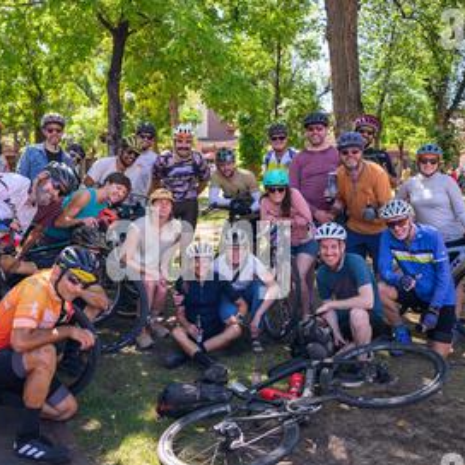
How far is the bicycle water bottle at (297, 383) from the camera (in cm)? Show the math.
Edges: (296, 372), (296, 396)
True span ~ 17.8 cm
Span in pixels = 396 - 372 = 24 px
Focal length ~ 630 px
Depth = focal length * true span / span in pixels = 630 * 17.8 / 24 = 467.2 cm
